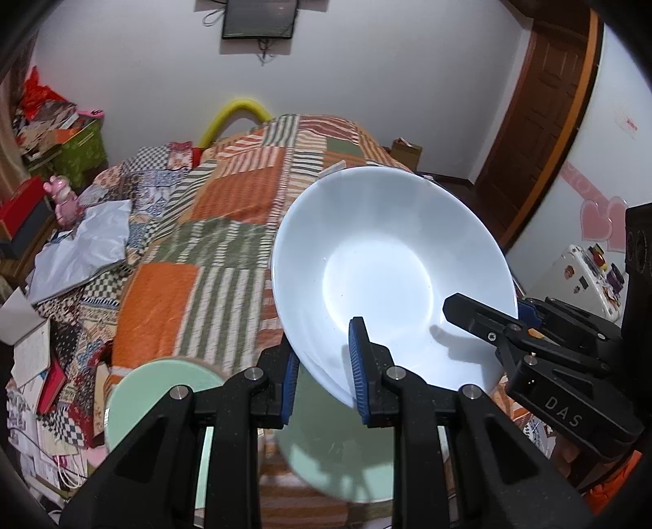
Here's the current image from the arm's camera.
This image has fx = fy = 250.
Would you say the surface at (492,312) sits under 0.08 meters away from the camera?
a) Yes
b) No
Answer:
b) No
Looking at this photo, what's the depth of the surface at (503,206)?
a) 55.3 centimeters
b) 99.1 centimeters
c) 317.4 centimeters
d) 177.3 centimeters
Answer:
d) 177.3 centimeters
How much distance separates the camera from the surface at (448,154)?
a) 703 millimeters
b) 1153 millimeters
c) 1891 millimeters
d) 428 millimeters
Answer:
c) 1891 millimeters
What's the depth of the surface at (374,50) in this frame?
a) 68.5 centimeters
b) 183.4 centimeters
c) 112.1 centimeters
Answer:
c) 112.1 centimeters
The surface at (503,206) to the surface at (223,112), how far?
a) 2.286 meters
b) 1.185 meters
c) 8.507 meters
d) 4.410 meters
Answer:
a) 2.286 meters
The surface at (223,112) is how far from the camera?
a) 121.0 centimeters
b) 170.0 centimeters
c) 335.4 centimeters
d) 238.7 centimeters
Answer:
a) 121.0 centimeters
